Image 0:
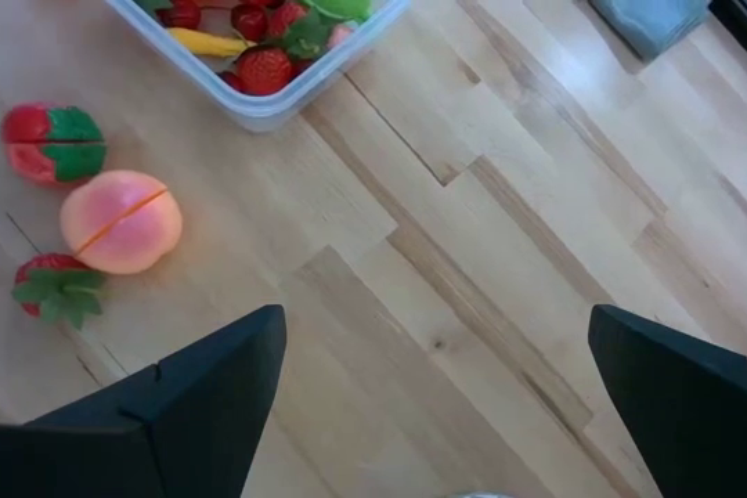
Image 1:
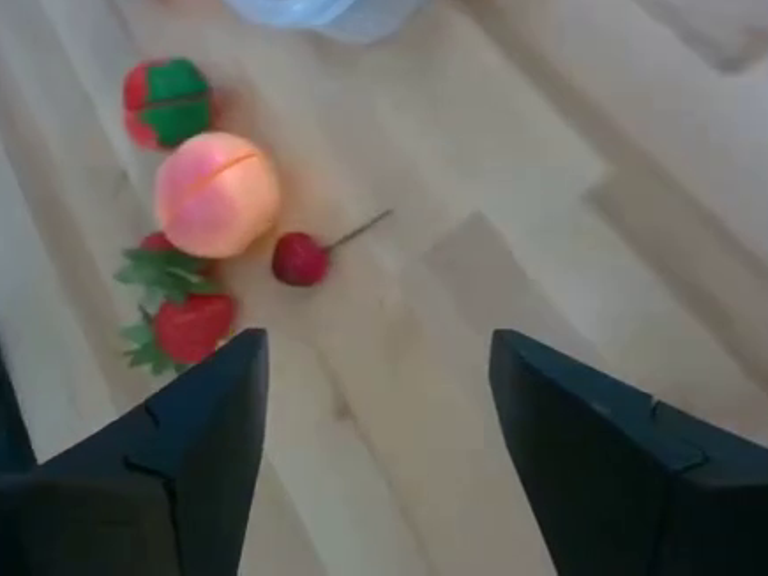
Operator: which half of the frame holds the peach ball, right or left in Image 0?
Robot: left
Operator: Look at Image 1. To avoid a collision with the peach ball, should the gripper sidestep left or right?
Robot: right
